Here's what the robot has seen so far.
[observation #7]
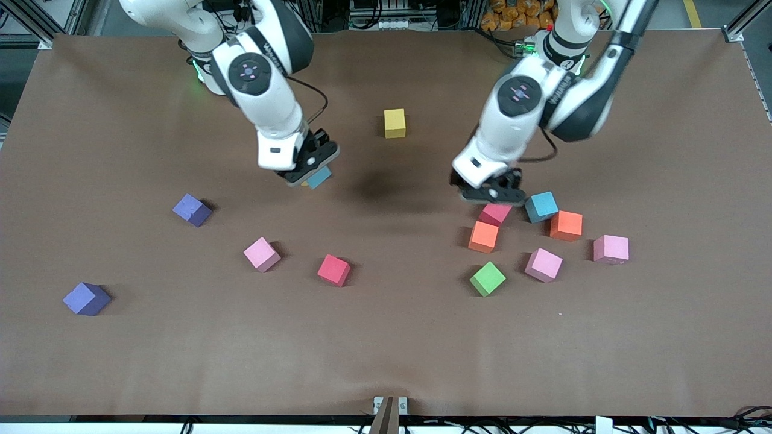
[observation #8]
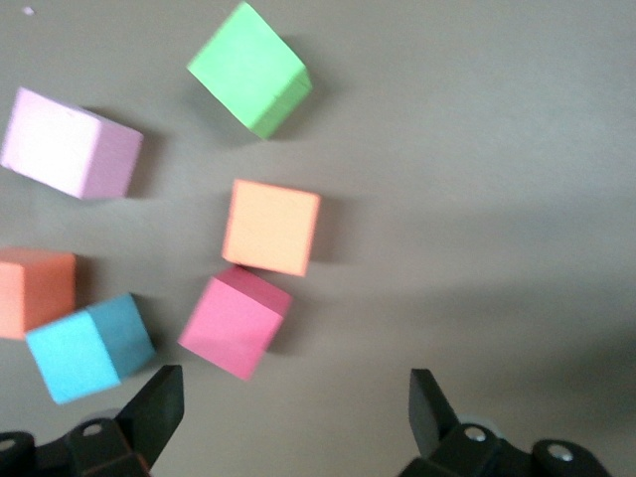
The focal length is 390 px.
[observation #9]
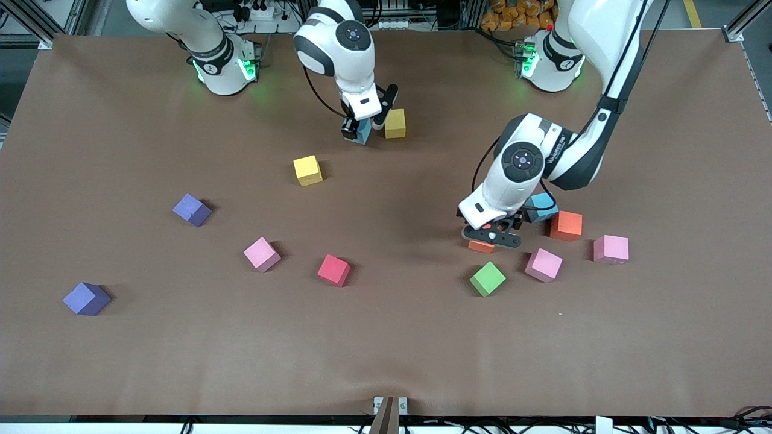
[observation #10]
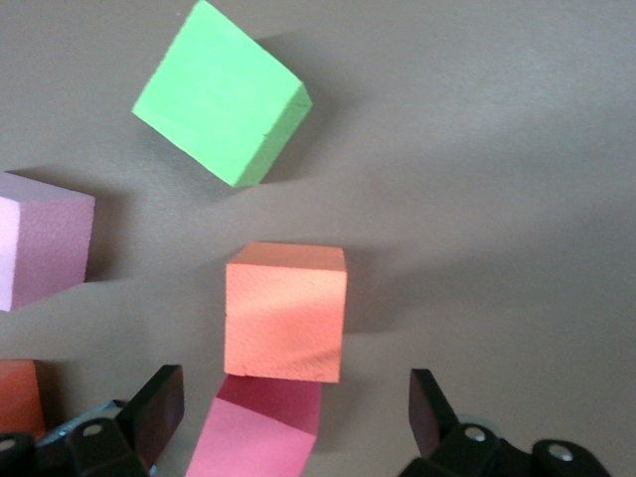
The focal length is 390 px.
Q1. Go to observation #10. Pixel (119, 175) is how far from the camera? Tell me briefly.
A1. Estimated at 24.6 cm.

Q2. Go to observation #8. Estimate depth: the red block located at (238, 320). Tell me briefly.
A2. Close to 29.0 cm.

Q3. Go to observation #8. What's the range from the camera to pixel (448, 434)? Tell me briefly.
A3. That's 10.8 cm.

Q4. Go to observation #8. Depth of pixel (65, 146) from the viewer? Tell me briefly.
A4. Looks like 27.9 cm.

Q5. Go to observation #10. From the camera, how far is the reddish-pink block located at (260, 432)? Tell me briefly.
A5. It's about 20.8 cm away.

